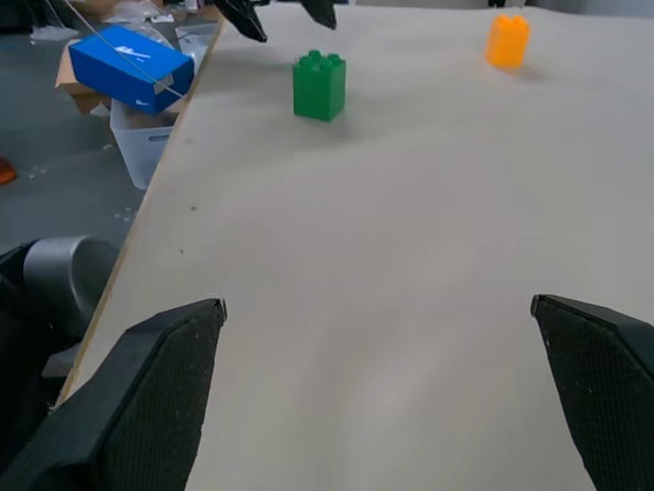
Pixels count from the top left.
Q: I'd like to know the width of the green cube @ (318, 84). Use cm.
A: 3.9cm.
Q: Guess how far the green cube @ (318, 84) is from the lens. Use cm.
A: 32.5cm.
